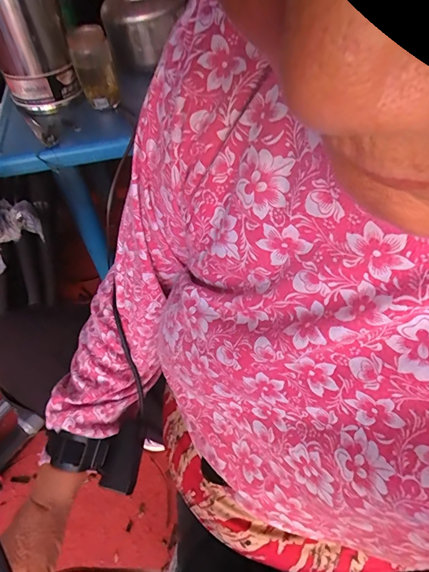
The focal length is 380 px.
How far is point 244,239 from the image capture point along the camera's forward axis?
0.214 m

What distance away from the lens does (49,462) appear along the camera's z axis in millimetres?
376

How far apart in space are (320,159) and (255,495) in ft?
0.817

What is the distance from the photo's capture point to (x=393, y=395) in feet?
0.639

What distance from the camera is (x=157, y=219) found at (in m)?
0.284

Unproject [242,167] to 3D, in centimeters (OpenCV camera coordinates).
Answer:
(1.5, -6.5, 20.7)

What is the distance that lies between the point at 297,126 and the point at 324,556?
35.3 centimetres

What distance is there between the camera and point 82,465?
377 mm

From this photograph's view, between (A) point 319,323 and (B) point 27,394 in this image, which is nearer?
(A) point 319,323

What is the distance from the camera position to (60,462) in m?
0.373

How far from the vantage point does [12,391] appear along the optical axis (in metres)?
0.583

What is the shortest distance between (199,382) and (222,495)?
143 mm

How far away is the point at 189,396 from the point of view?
32.3 cm

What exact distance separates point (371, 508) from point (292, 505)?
7.2 cm

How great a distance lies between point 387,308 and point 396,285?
0.012m

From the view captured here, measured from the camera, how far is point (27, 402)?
594mm

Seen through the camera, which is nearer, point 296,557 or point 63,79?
point 296,557

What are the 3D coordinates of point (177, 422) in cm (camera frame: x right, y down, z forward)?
(-3.9, 14.3, 39.7)

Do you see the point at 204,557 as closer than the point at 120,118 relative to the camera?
Yes

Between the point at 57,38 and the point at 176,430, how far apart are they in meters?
0.767

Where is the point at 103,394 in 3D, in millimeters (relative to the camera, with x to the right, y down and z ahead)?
(-113, 110, 383)

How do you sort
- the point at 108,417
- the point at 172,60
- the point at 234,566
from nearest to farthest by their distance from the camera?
the point at 172,60, the point at 108,417, the point at 234,566

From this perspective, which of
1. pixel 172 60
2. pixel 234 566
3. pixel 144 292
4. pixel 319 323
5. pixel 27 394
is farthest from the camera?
pixel 27 394
